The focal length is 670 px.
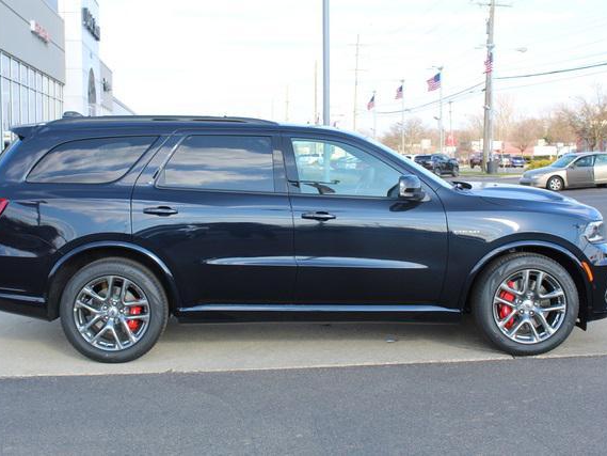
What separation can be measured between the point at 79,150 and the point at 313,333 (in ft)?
8.23

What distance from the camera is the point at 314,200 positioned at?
5.07m

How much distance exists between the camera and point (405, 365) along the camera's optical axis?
5.04m

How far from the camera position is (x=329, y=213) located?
198 inches

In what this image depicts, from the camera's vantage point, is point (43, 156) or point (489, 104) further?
point (489, 104)

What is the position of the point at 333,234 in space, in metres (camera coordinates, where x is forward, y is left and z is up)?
(5.01, -0.22, -0.05)

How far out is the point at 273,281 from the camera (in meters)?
5.06

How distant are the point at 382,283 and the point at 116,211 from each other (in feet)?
6.80

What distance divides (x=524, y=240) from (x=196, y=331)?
2.91m

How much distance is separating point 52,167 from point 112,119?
61 cm

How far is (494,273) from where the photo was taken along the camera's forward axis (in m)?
5.15

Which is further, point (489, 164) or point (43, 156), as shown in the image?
point (489, 164)

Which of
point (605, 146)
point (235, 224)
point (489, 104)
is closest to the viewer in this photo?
point (235, 224)

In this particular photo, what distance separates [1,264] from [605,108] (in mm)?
68744

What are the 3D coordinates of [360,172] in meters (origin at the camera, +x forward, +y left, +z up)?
(5.22, -0.44, 0.43)

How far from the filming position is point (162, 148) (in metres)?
5.16

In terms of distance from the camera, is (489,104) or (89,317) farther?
(489,104)

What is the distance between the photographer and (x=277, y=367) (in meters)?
5.02

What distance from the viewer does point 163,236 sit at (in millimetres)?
4968

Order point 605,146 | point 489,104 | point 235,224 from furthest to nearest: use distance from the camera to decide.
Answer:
point 605,146, point 489,104, point 235,224

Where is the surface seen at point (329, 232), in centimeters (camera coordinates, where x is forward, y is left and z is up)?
(501, -19, -3)

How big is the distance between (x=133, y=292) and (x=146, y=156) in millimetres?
1048

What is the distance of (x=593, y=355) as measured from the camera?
528 cm
